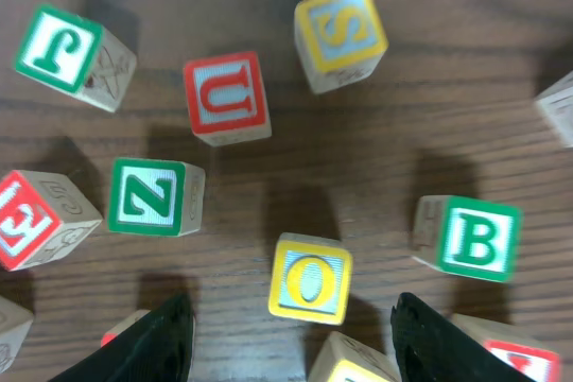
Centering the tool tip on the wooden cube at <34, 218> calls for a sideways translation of 100 mm to the left.
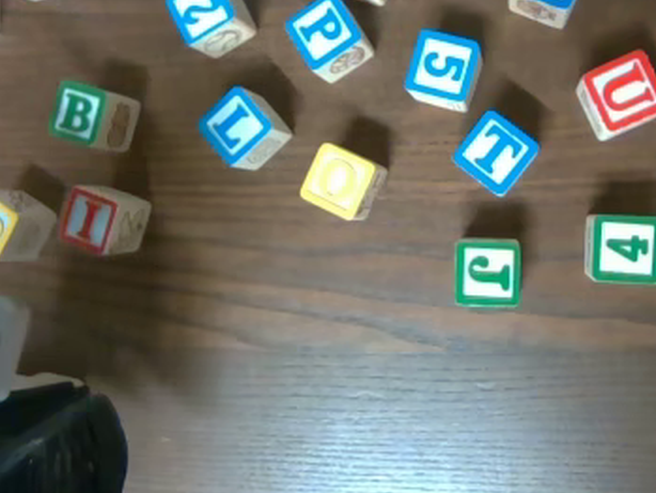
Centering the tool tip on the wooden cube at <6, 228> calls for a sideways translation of 220 mm to the left.
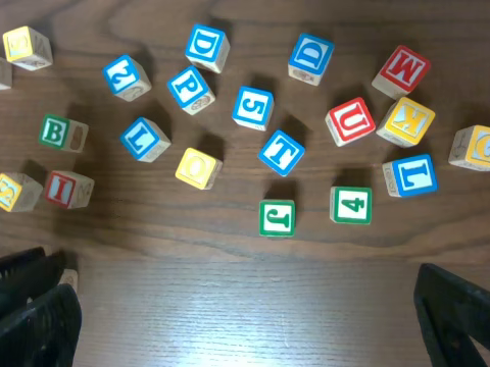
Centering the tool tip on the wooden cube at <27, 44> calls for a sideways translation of 209 mm to the left.
